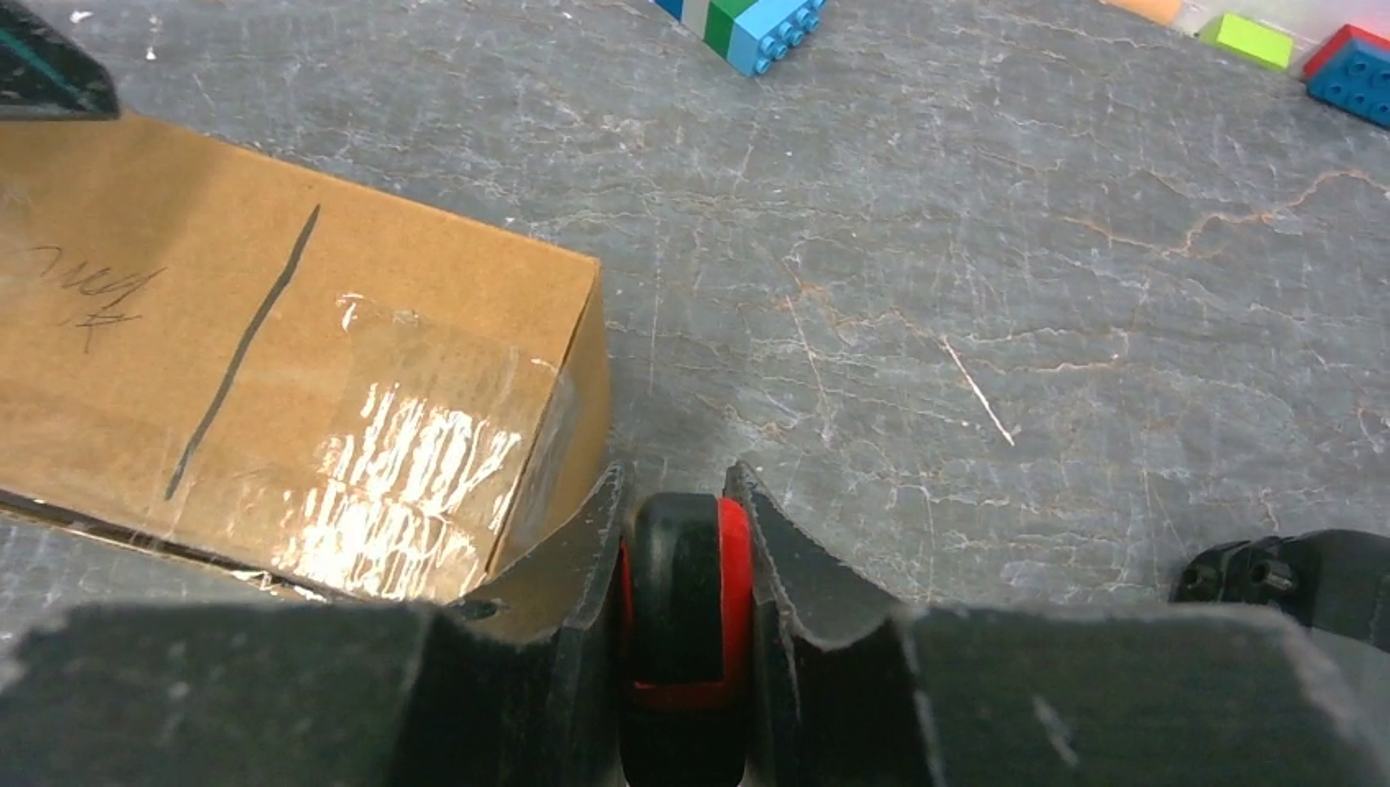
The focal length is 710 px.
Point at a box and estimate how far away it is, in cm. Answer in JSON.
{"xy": [305, 368], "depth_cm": 19.0}
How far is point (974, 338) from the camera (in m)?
0.393
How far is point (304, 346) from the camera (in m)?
0.192
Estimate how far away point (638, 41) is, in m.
0.430
